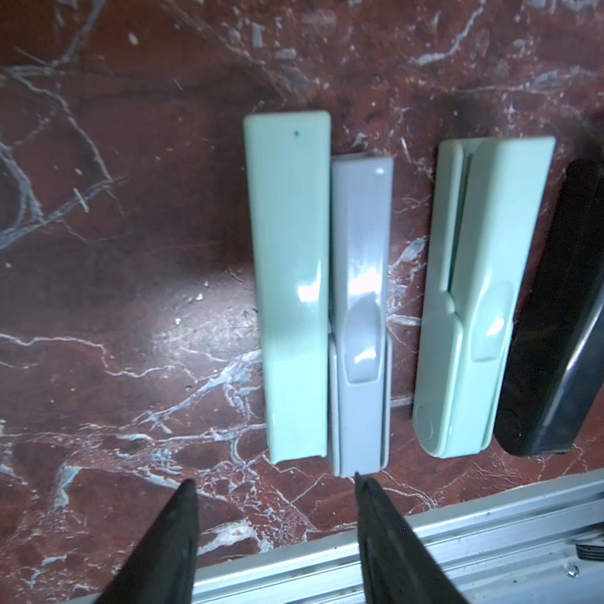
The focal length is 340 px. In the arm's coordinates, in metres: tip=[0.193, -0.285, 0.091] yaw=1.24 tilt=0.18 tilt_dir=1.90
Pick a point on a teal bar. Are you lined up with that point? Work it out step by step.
Teal bar: pixel (286, 139)
Going straight down, the gripper lands at: (260, 385)
Gap right in the image ~ 0.010 m
Gap up in the image ~ 0.088 m
Image right, in the arm's axes = (cos(yaw), sin(yaw)) = (cos(1.24), sin(1.24)) = (0.325, 0.946)
Image up, in the arm's axes = (-sin(yaw), cos(yaw)) = (-0.946, 0.325)
Move = gap right * image right + gap up * image up = 0.010 * (0.325, 0.946) + 0.088 * (-0.946, 0.325) = (-0.080, 0.038) m
Target = tip + move = (0.193, -0.285) + (-0.080, 0.038) = (0.113, -0.247) m
Length of the move = sqrt((-0.080)**2 + 0.038**2) = 0.089 m
Lined up (within 0.02 m)? 0.089 >= 0.02, so no
